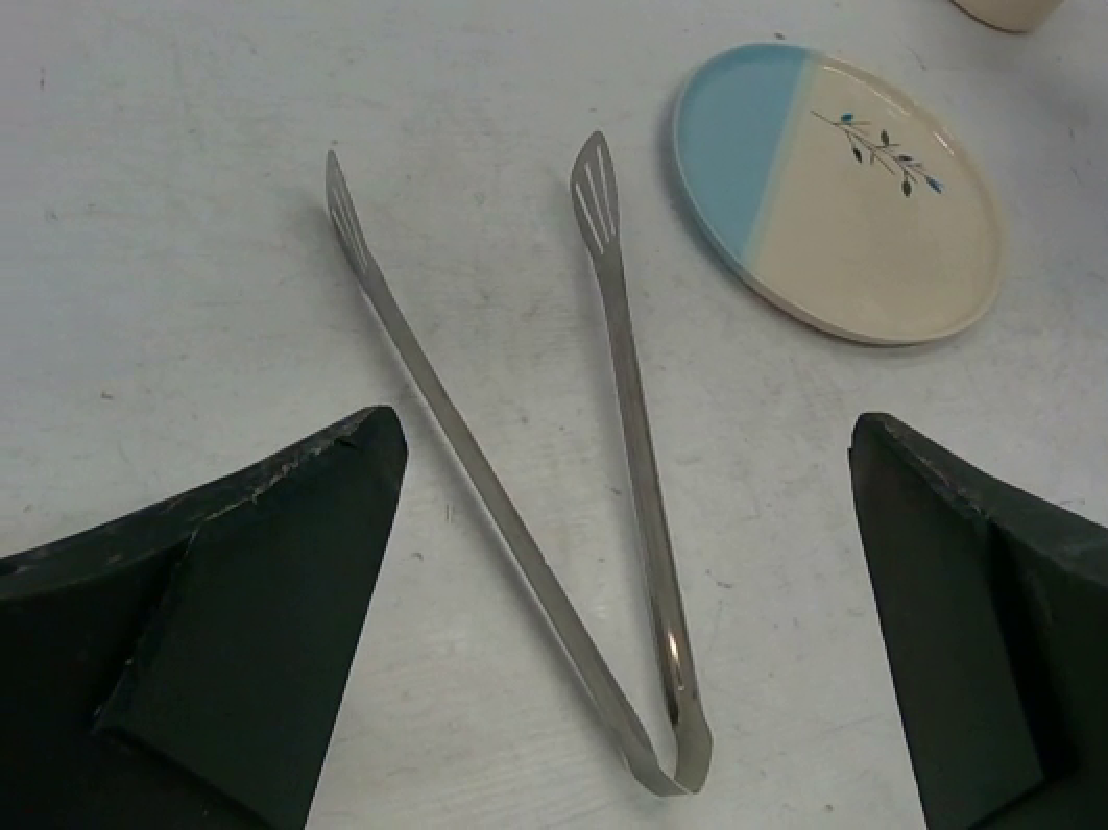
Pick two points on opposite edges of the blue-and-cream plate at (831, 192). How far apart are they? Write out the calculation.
Actual span ≈ 20.8 cm
Opposite edges: (688, 81), (984, 312)
Apparent span = √((984 - 688)² + (312 - 81)²) = 375 px
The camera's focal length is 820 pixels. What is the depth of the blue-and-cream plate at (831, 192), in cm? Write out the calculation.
Depth = focal length × actual span / apparent span = 820 × 20.8 / 375 = 45.5 cm
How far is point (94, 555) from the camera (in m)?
0.08
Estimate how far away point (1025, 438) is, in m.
0.42
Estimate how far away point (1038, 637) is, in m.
0.08
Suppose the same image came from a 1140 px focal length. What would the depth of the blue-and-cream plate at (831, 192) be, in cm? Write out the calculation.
Depth = focal length × actual span / apparent span = 1140 × 20.8 / 375 = 63.2 cm
